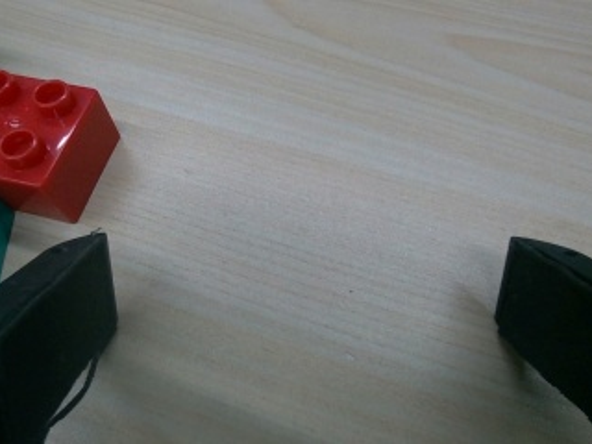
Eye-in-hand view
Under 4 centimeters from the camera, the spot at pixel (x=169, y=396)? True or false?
false
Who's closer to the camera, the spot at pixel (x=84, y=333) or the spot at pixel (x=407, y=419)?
spot at pixel (x=84, y=333)
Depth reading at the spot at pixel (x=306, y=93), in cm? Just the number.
13.2
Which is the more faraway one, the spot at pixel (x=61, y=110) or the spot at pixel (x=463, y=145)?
spot at pixel (x=463, y=145)
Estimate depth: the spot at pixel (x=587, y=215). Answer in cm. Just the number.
11.7
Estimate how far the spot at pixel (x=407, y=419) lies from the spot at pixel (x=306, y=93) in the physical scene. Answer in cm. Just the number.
9.8
